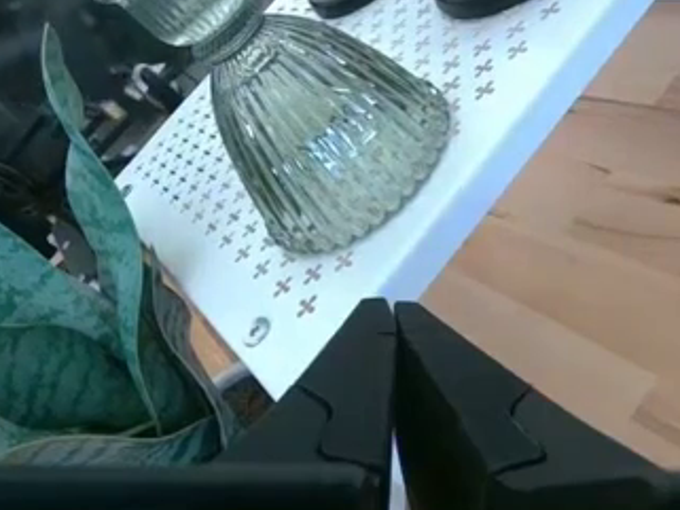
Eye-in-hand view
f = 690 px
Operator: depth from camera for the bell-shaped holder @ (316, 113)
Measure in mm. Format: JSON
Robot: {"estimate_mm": 188}
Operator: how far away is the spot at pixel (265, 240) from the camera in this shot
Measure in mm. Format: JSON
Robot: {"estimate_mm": 226}
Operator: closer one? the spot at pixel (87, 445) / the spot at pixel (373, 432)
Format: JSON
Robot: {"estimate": "spot at pixel (373, 432)"}
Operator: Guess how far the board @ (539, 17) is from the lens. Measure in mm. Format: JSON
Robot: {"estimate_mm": 204}
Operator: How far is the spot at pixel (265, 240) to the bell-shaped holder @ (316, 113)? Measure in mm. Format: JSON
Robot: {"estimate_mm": 54}
